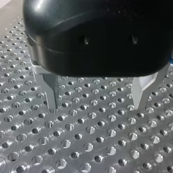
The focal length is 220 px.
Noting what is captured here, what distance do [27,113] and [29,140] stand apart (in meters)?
0.035

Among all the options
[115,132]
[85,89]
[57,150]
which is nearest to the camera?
[57,150]

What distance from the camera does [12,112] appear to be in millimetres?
217

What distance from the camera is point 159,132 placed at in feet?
0.696

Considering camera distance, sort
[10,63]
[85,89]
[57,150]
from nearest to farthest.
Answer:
[57,150] < [85,89] < [10,63]

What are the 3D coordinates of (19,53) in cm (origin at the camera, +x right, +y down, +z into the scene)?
(-9.5, -4.6, 31.0)

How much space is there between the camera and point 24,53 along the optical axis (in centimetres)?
31.1

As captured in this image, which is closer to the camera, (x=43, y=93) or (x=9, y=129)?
(x=9, y=129)

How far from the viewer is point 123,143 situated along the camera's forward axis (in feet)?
0.654

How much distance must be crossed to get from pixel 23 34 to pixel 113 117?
22.3 cm

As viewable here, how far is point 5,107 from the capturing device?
22.2 cm

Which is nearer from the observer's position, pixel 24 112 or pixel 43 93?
pixel 24 112

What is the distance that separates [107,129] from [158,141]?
4.8 centimetres

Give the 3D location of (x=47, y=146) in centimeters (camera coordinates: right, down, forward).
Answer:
(-3.4, 5.2, 18.8)

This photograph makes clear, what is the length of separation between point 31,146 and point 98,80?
12.2 cm

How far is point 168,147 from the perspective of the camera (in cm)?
19.8

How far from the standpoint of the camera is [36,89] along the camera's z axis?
0.821 ft

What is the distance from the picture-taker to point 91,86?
0.863 ft

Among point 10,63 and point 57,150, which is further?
point 10,63

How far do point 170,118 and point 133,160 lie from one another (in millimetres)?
71

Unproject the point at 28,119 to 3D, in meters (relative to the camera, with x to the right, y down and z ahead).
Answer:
(-0.057, 0.032, 0.212)

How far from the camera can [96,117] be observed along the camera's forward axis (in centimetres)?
22.1

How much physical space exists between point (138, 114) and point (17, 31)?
249 millimetres
